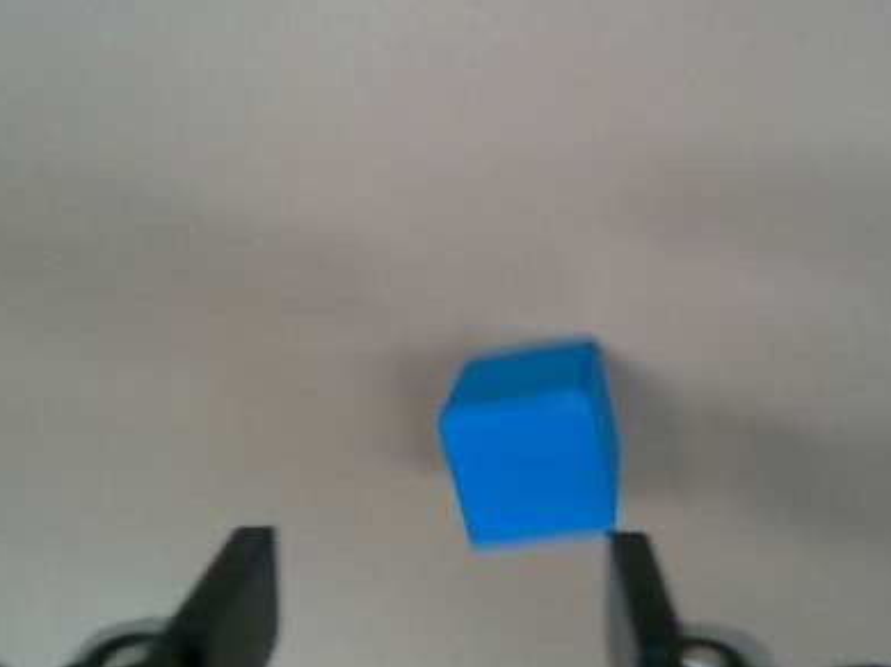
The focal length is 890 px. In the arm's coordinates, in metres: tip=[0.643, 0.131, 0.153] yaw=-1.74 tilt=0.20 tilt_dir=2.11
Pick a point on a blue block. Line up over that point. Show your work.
Blue block: pixel (533, 439)
Where the gripper would land: (515, 383)
Gap right in the image: about 0.006 m
Gap up in the image: about -0.013 m
Image right, in the arm's axes = (cos(yaw), sin(yaw)) = (cos(-1.74), sin(-1.74)) = (-0.168, -0.986)
Image up, in the arm's axes = (-sin(yaw), cos(yaw)) = (0.986, -0.168)
Move = gap right * image right + gap up * image up = 0.006 * (-0.168, -0.986) + (-0.013) * (0.986, -0.168) = (-0.014, -0.004) m
New position = tip + move = (0.643, 0.131) + (-0.014, -0.004) = (0.629, 0.127) m
Distance to move = sqrt((-0.014)^2 + (-0.004)^2) = 0.015 m
Already lined up (within 0.02 m)? 0.015 < 0.02, so yes
